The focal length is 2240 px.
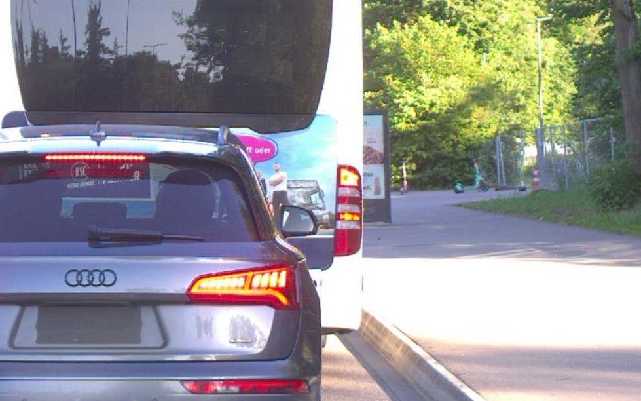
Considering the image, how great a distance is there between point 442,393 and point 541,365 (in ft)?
2.18

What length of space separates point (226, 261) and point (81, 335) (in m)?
0.65

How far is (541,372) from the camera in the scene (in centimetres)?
1385

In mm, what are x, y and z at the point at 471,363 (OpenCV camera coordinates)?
(966, 1045, 14513)

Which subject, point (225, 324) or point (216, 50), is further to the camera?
point (216, 50)

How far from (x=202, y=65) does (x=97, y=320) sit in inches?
232

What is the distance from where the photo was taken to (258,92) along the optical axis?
14.4 meters

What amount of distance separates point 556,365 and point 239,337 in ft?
19.2

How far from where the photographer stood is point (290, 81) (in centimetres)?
1450

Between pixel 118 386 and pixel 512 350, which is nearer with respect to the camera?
pixel 118 386

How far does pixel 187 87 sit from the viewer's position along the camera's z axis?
14.4 metres

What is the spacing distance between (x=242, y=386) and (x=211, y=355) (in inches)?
6.7

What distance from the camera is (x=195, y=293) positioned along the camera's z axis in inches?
342

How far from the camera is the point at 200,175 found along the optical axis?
30.3 feet

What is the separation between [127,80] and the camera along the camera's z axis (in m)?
14.4

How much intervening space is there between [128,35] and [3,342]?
233 inches

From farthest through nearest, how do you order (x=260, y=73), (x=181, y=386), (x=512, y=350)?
(x=512, y=350) → (x=260, y=73) → (x=181, y=386)

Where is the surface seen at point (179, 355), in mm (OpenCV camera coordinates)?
(-543, 595, 8657)

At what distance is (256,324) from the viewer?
28.8ft

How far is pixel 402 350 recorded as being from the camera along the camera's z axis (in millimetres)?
17204

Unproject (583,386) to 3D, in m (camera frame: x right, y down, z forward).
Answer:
(1.51, 1.06, 13.03)

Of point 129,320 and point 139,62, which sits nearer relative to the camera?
point 129,320

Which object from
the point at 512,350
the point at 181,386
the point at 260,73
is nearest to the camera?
the point at 181,386
